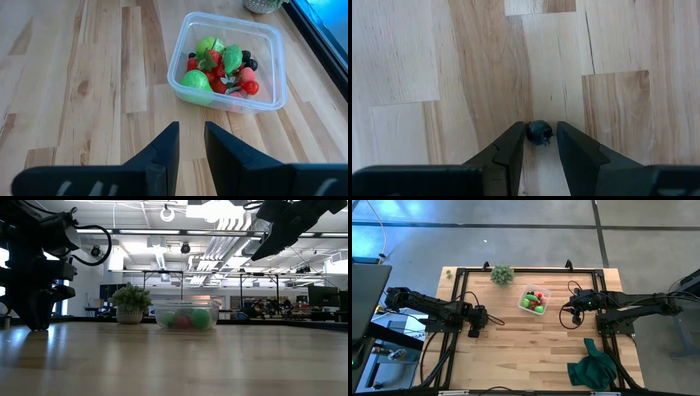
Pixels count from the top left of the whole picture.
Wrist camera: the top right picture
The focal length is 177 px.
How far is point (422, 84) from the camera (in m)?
0.106
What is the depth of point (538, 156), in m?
0.110
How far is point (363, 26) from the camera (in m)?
0.104
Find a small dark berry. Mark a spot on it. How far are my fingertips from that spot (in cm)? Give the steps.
Where the fingertips would meet: at (543, 130), depth ≈ 11.0 cm
Small dark berry: at (539, 133), depth ≈ 10.4 cm
Ahead = object depth - fingertip depth = 10.4 - 11.0 = -0.6 cm
Right of the fingertips ≈ -0.3 cm
Down from the fingertips ≈ 0.1 cm
Distance = sqrt(ahead^2 + right^2 + down^2) = sqrt((-0.6)^2 + (-0.3)^2 + 0.1^2) = 0.7 cm
